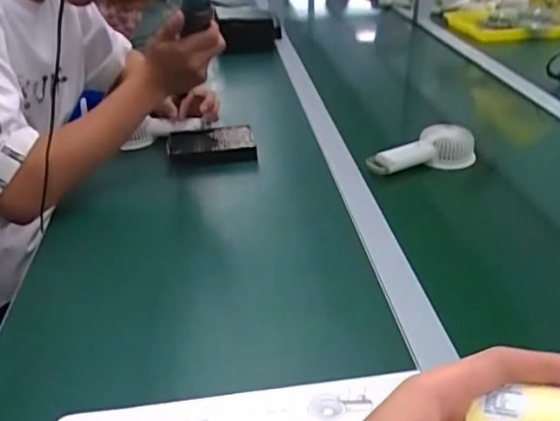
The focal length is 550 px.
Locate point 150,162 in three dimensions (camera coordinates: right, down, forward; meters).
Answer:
(-0.211, -0.078, 0.887)

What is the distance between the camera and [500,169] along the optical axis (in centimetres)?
152.0

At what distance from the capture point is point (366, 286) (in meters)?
0.974

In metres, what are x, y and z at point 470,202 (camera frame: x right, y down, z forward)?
(0.576, -0.025, 1.651)

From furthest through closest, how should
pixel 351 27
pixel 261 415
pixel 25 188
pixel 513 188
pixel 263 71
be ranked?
pixel 351 27 > pixel 513 188 > pixel 263 71 > pixel 25 188 > pixel 261 415

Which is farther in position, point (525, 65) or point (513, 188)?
point (513, 188)

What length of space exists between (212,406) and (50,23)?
791 millimetres

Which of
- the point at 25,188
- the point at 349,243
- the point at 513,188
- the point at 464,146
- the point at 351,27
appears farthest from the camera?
the point at 351,27

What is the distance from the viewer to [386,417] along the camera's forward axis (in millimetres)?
266

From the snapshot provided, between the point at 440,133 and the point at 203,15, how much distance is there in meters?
0.375

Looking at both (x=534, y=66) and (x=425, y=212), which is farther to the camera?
(x=425, y=212)

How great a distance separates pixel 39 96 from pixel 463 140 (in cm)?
67.3

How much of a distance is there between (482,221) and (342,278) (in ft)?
2.985

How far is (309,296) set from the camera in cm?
96.2

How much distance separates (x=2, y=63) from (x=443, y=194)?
4.121 ft

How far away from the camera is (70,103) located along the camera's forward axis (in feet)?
3.514

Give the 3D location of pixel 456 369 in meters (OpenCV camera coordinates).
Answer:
(0.088, 0.079, 0.273)

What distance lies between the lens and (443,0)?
1.332 m

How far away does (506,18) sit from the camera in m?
1.307

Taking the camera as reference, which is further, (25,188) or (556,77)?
(556,77)

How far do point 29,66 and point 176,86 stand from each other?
27.3 centimetres

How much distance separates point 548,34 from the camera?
1260 millimetres

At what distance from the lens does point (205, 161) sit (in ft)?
2.769
